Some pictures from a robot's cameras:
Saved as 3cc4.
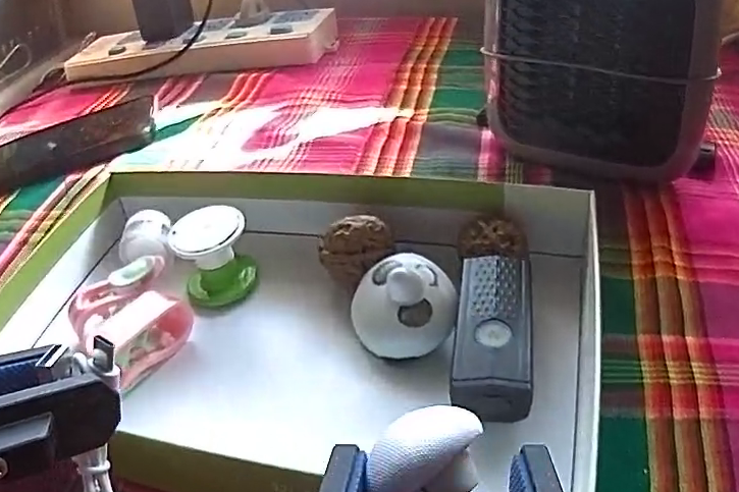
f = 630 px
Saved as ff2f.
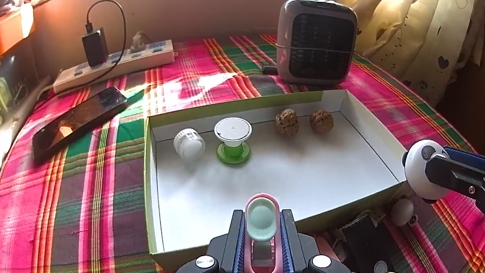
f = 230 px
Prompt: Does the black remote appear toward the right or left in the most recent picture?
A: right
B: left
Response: A: right

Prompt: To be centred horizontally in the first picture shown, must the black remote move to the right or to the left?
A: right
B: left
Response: B: left

